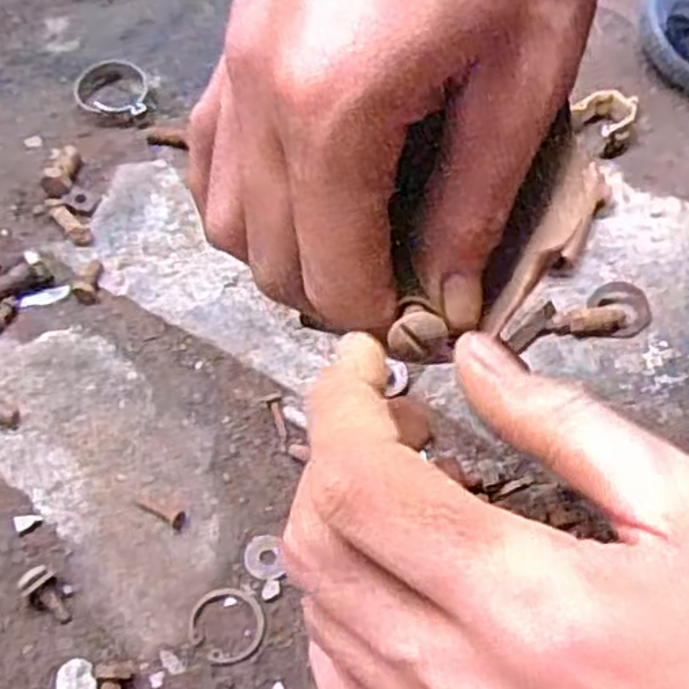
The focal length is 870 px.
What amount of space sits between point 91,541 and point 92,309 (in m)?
0.112

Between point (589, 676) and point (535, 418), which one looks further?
point (535, 418)

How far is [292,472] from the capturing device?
1.205 ft

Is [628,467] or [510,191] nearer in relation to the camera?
[628,467]

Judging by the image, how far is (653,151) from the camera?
45.5 cm

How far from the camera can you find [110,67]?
0.483m

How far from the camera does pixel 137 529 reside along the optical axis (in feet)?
1.165

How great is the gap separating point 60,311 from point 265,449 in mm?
120

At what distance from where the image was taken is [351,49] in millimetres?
161

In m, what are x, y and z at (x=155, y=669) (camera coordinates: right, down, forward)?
(-0.070, 0.121, 0.324)

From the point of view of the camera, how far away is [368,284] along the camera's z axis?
18.5cm

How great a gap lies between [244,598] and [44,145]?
0.858ft

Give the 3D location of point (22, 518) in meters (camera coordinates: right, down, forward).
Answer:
(-0.130, 0.071, 0.358)

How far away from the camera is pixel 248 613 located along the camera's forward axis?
33.6 cm

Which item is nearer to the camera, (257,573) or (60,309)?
(257,573)

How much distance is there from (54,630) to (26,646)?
11mm

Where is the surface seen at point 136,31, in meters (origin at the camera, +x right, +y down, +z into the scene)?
(-0.114, -0.171, 0.496)

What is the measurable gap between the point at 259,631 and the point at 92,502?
9.0 centimetres

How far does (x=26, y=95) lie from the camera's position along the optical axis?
0.484 m

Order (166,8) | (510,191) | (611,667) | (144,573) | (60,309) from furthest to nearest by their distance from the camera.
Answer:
(166,8), (60,309), (144,573), (510,191), (611,667)

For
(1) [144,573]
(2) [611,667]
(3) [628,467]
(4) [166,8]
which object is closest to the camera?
(2) [611,667]

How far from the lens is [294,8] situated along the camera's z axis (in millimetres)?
168

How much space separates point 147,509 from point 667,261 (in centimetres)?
26.4
